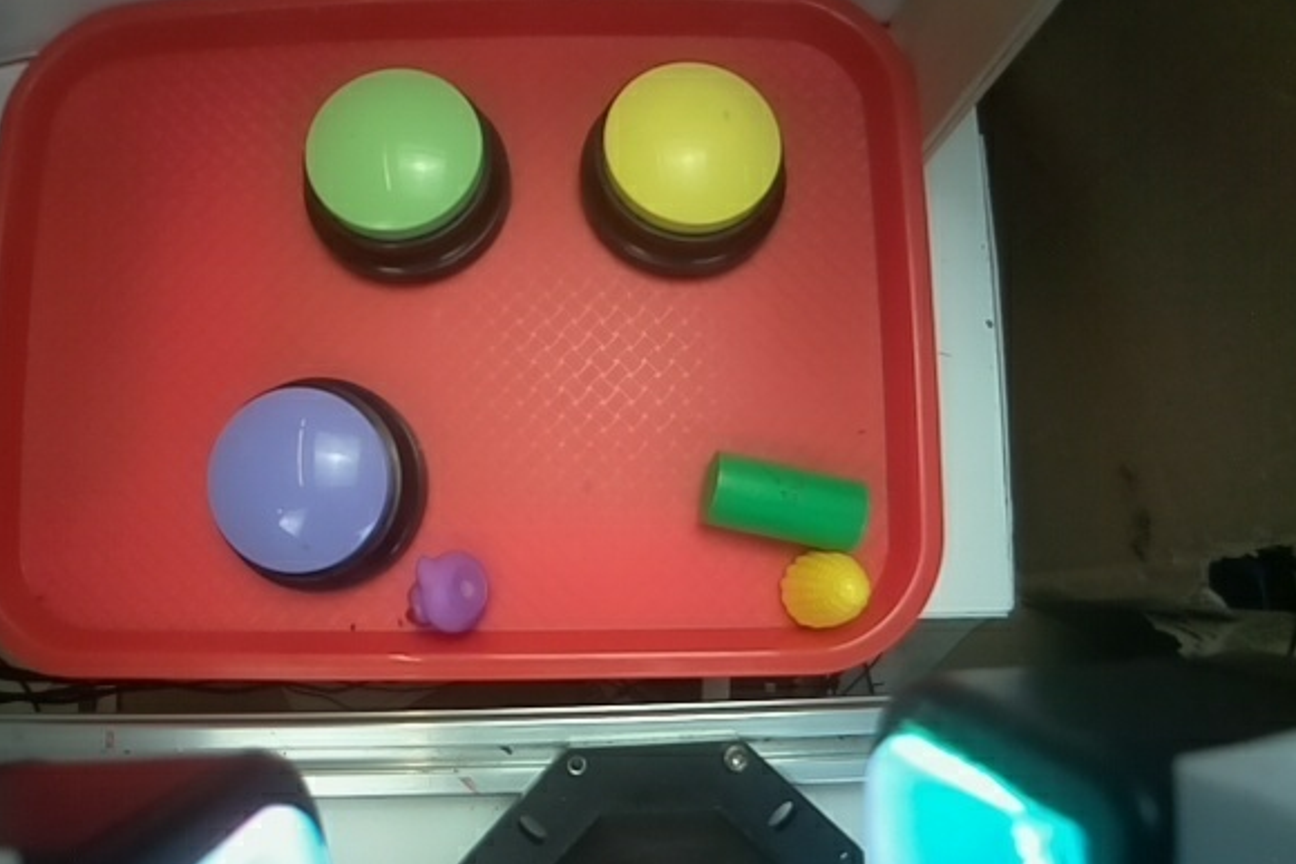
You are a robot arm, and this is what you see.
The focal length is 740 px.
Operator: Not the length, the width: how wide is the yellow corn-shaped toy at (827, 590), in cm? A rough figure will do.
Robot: Maybe 4 centimetres.
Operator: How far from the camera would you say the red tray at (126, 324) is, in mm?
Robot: Approximately 318 millimetres.
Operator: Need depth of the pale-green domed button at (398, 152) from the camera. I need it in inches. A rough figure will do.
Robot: Roughly 12 inches.
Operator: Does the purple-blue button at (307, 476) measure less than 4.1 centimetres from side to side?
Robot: no
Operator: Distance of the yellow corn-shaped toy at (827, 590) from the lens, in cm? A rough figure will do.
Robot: The depth is 29 centimetres.
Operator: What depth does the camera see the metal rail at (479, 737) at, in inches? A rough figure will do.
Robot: 12 inches.
